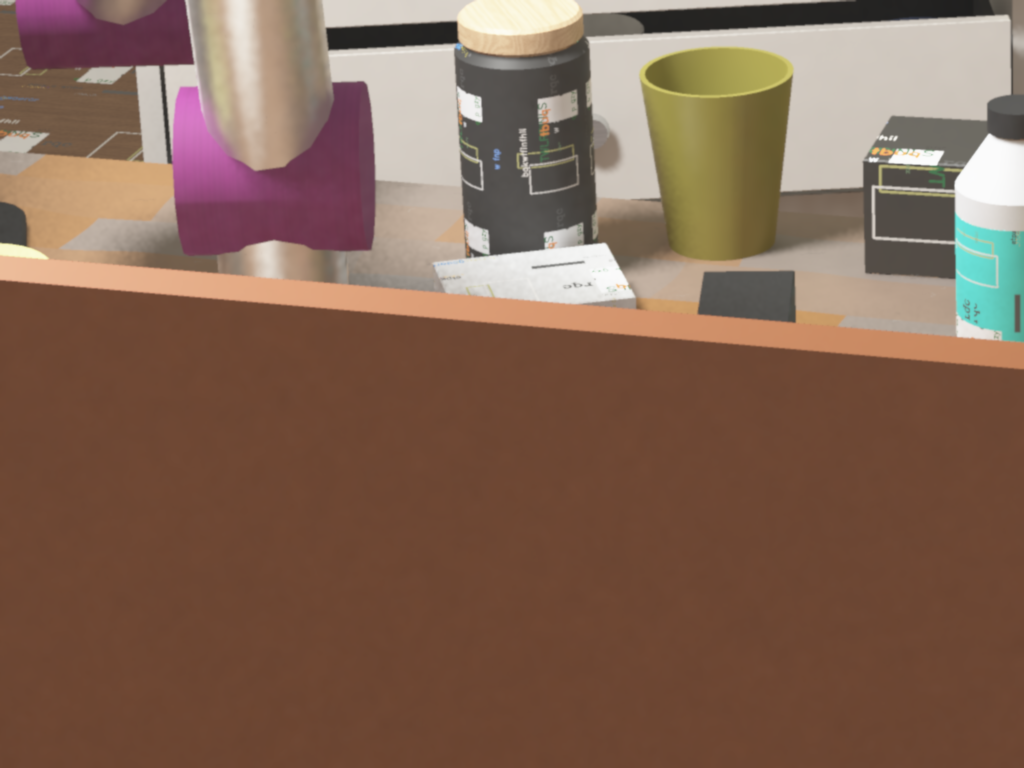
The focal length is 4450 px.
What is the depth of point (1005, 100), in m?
2.20
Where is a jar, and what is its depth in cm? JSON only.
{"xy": [525, 127], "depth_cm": 231.7}
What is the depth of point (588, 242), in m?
2.36
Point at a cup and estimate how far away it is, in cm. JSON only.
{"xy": [718, 147], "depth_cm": 235.2}
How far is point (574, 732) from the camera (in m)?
1.42
